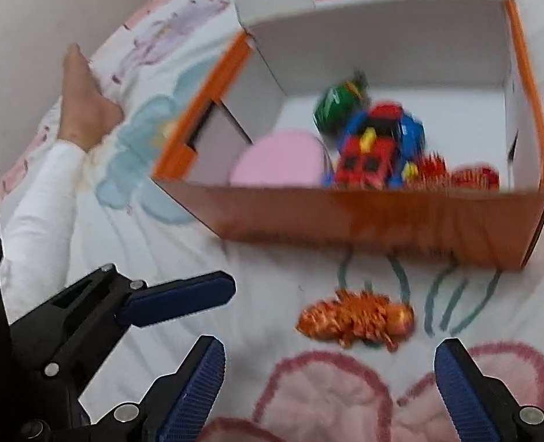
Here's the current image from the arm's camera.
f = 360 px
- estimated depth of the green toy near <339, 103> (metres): 0.253
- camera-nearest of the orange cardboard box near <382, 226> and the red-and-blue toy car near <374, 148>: orange cardboard box
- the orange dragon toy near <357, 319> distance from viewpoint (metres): 0.191
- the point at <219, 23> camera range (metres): 0.497
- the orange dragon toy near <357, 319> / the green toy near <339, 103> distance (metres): 0.157
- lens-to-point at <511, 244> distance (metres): 0.147
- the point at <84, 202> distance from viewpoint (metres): 0.392
